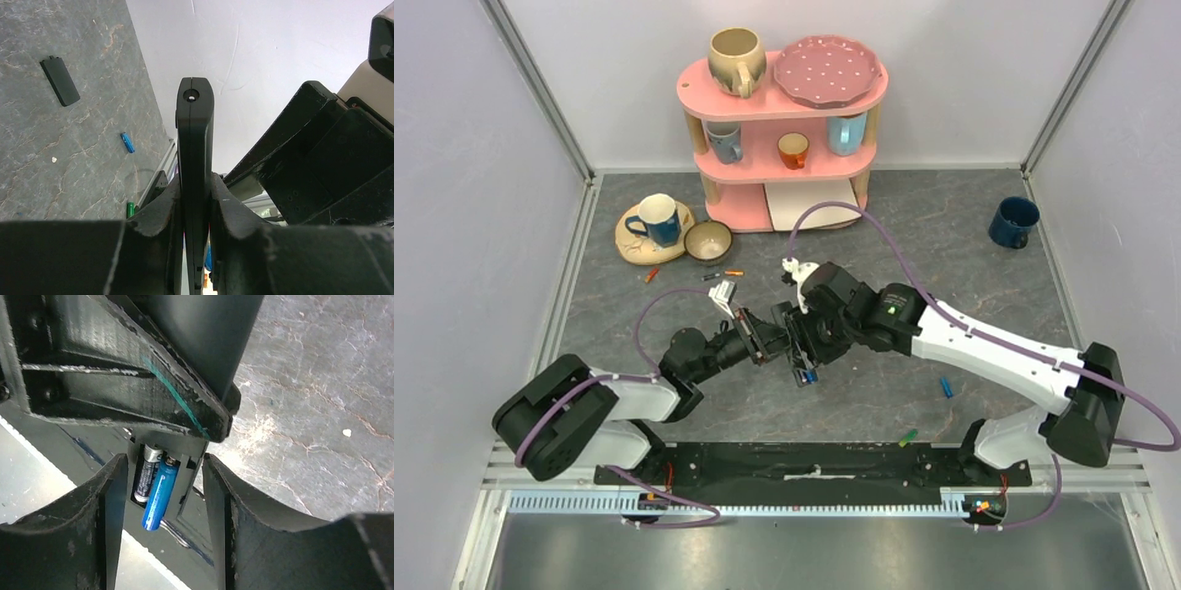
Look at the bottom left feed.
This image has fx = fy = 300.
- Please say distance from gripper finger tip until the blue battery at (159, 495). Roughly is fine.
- 2 centimetres
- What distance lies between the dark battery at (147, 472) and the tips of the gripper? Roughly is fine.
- 1 centimetre
